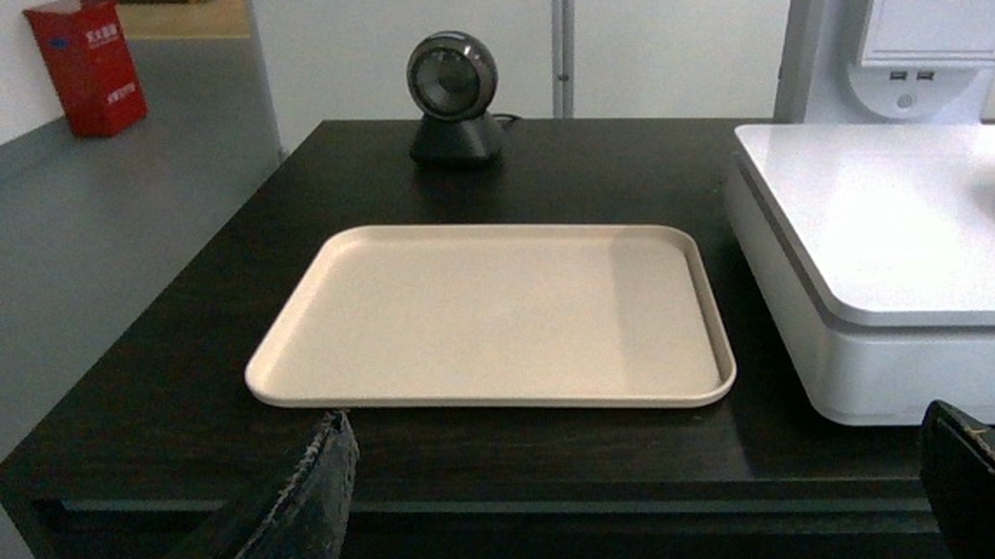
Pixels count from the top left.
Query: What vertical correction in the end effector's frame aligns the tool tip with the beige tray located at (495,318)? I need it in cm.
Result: Go 20.7 cm down.
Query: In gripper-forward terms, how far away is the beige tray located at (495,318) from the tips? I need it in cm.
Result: It's 33.4 cm.
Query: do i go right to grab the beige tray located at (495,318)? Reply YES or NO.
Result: NO
